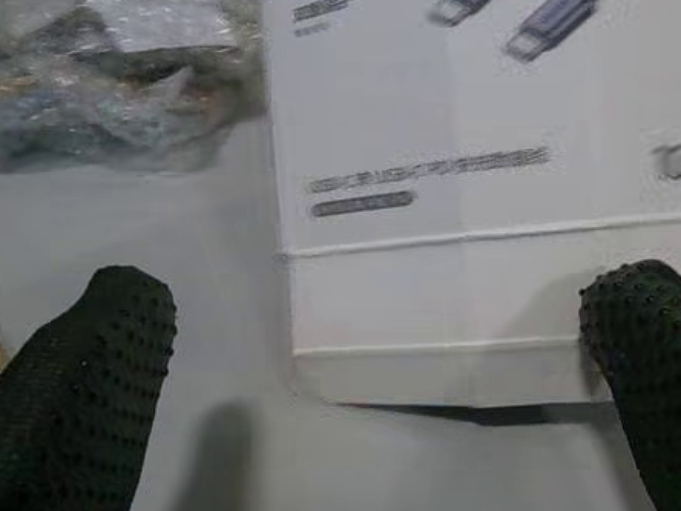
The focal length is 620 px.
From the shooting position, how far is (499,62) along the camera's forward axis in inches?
4.37

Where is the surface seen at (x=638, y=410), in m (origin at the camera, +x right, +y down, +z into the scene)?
(0.041, 0.022, 0.087)

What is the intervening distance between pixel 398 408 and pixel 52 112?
0.512ft

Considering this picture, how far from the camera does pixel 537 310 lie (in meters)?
0.111

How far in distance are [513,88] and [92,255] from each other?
12.0 centimetres

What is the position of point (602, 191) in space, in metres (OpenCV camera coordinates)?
(0.047, -0.012, 0.111)

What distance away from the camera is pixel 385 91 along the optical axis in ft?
0.385

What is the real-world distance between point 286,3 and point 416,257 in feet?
0.191

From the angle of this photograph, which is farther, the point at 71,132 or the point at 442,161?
the point at 71,132

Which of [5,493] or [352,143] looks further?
[352,143]

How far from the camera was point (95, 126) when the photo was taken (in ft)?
0.701

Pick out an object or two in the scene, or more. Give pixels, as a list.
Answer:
- white cable box (514,155)

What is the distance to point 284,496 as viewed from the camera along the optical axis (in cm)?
11.2

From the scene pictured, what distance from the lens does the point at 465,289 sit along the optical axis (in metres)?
0.114

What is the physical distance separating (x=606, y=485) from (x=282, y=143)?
8.7cm

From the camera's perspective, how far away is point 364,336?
0.121 metres

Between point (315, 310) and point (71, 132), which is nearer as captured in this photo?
point (315, 310)

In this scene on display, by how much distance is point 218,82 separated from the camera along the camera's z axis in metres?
0.221
